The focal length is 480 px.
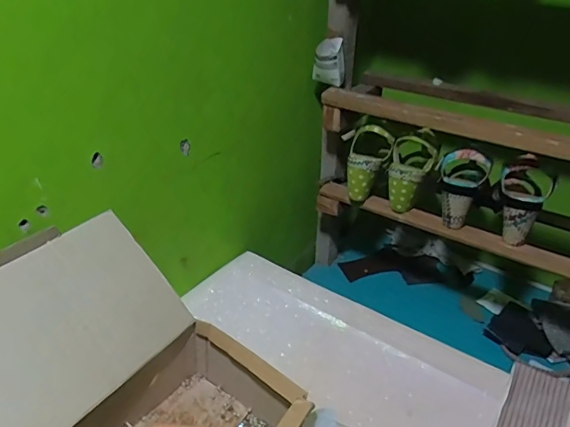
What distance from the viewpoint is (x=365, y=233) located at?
129.6cm

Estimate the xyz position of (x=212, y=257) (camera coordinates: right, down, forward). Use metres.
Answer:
(-0.131, 0.079, 0.858)

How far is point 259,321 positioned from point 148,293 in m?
0.224

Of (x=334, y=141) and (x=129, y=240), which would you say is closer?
(x=129, y=240)

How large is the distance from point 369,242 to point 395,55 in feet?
1.590

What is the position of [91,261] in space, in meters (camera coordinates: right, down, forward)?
(-0.245, 0.061, 0.602)

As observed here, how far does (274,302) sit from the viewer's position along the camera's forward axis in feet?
2.707

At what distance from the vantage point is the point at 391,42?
1.101m

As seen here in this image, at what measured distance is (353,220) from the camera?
1.317m

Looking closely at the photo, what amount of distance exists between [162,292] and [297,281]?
296mm

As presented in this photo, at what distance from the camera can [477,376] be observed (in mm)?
705

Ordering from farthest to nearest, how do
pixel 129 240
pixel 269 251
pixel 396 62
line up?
pixel 396 62, pixel 269 251, pixel 129 240

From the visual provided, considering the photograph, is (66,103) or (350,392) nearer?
(66,103)

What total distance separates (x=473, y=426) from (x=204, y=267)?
489 millimetres

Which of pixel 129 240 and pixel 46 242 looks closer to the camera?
pixel 46 242

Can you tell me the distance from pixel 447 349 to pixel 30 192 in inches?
24.96

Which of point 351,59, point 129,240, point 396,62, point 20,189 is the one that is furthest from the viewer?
point 396,62

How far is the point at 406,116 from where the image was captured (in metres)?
0.826

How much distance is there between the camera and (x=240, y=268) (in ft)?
2.899

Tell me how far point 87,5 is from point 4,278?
1.071 feet

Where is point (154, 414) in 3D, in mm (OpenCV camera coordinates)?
(-176, 270, 640)

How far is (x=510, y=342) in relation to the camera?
947mm

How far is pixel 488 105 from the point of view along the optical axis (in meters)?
0.870
